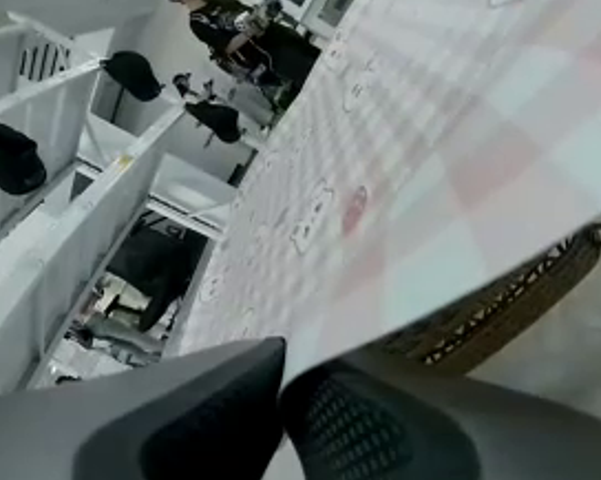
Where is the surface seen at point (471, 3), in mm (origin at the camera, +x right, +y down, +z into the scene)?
(151, -198, 224)

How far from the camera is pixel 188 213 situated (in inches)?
66.32

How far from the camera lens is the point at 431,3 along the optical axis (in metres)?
0.30

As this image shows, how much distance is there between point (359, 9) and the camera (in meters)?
0.56

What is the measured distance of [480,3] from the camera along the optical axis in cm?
21.2

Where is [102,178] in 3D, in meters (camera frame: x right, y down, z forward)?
(-0.537, -0.154, 0.814)

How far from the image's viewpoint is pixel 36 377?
2.525ft

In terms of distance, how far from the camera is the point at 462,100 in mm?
213

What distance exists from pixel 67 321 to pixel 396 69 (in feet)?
3.66

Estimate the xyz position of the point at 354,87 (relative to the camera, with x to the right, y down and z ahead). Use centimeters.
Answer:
(7.7, -21.0, 42.8)

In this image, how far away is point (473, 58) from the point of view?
0.686ft

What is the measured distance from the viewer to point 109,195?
82.2 cm

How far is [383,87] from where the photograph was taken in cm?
34.6
